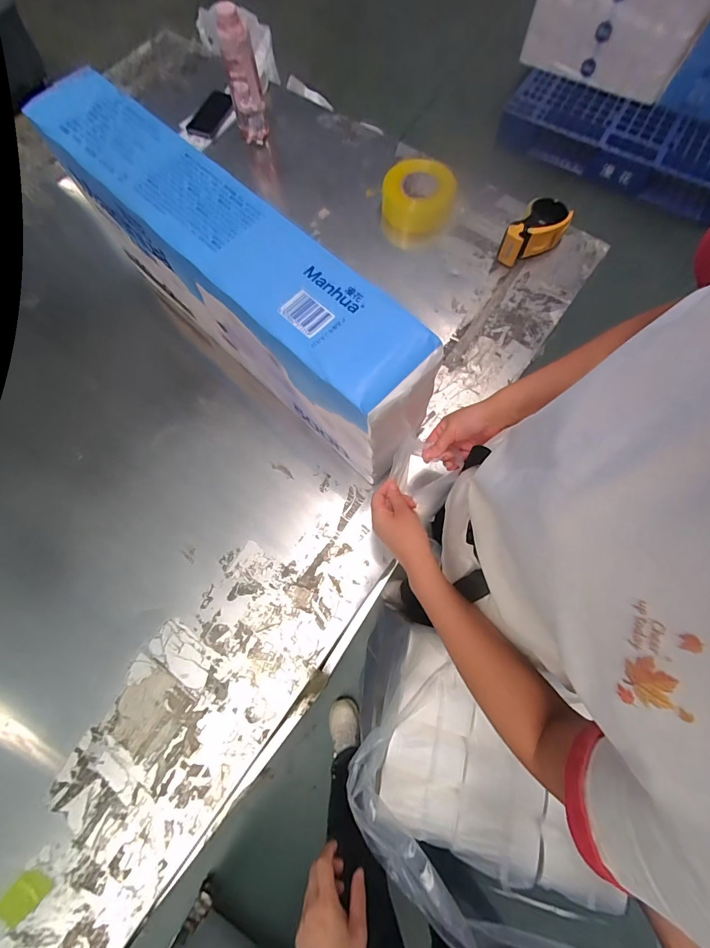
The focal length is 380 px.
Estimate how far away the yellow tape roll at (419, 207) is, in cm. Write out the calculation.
Opposite edges: (419, 157), (419, 238)
Physical size ~ 18.4 cm
Size in pixels = 238 - 157 = 81 px
Depth = focal length * physical size / size in pixels = 380 * 18.4 / 81 = 86.3 cm
